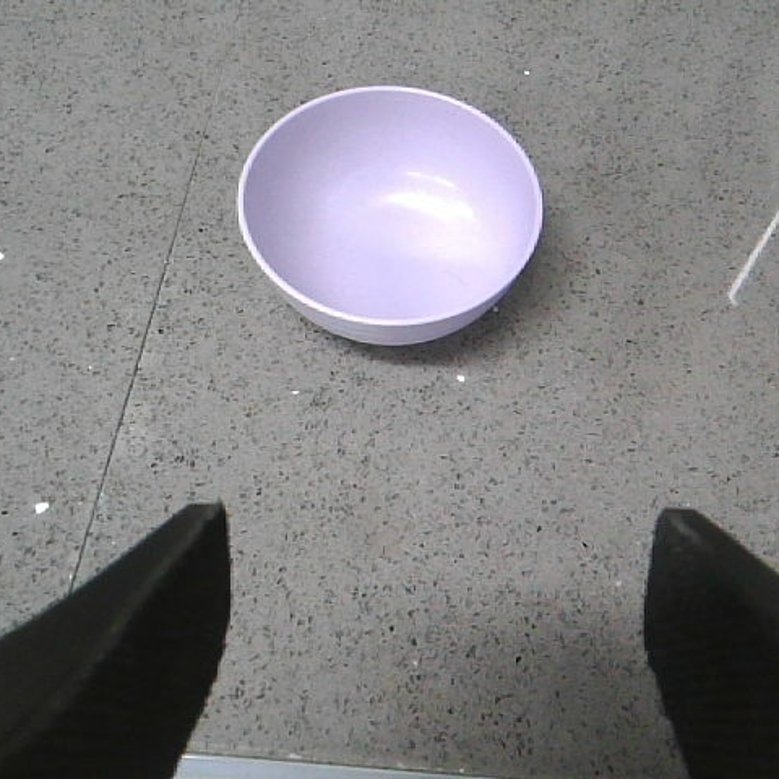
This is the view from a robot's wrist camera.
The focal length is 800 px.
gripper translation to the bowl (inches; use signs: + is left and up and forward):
(+1, +0, +12)
